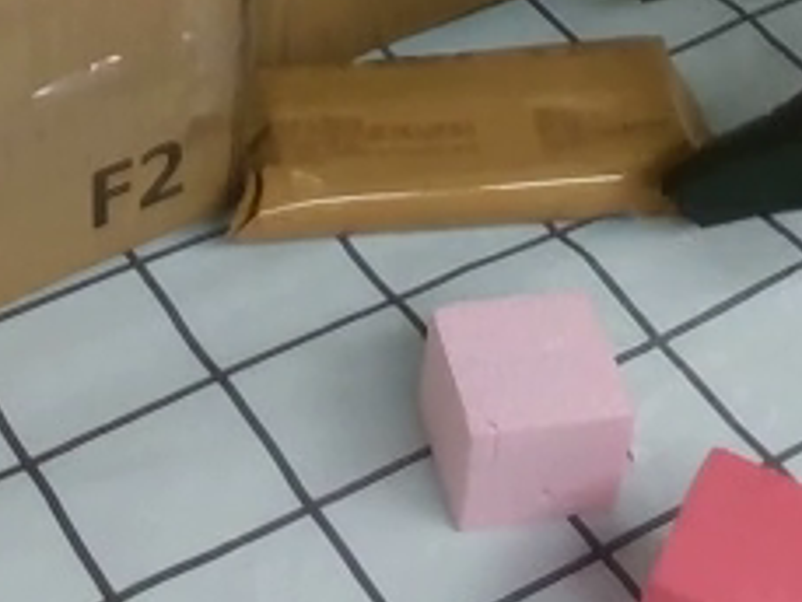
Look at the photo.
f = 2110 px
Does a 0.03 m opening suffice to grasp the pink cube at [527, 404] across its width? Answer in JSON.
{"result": false}

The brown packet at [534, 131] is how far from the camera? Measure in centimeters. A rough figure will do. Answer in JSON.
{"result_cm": 53}

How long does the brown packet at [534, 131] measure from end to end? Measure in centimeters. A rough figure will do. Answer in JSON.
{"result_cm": 12}

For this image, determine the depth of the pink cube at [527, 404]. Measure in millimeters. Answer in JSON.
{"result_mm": 436}

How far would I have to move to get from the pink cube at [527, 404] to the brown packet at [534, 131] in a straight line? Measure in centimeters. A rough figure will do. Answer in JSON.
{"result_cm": 11}

